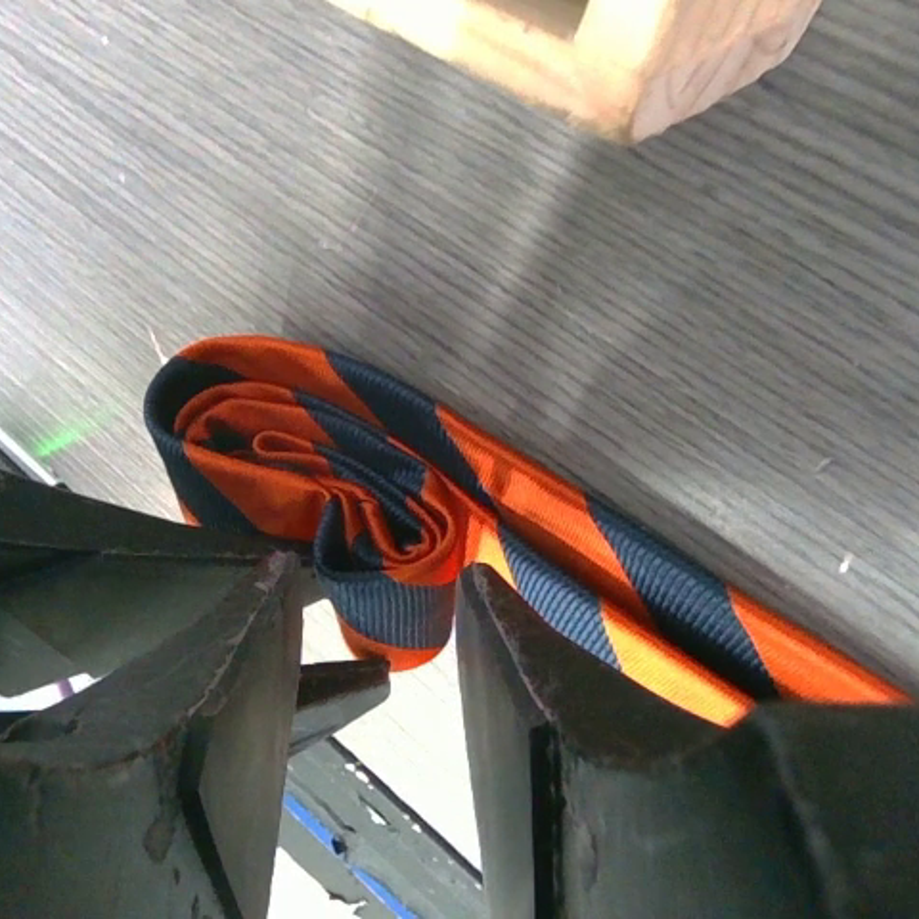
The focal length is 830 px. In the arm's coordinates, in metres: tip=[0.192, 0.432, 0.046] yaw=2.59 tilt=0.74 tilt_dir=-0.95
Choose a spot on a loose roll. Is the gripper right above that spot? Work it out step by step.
Loose roll: at (318, 470)
Where the gripper would land: (445, 514)
Offset right in the picture ≈ -0.027 m
Offset up in the picture ≈ 0.003 m
Picture right, in the arm's axes = (cos(yaw), sin(yaw)) = (cos(2.59), sin(2.59)) = (-0.852, 0.524)
Picture up, in the arm's axes = (-sin(yaw), cos(yaw)) = (-0.524, -0.852)
Move = offset right * picture right + offset up * picture up = -0.027 * (-0.852, 0.524) + 0.003 * (-0.524, -0.852) = (0.021, -0.017) m
New position = tip + move = (0.192, 0.432) + (0.021, -0.017) = (0.213, 0.415) m
Length of the move = sqrt(0.021^2 + (-0.017)^2) = 0.027 m
Lined up (within 0.02 m)? 0.027 >= 0.02, so no
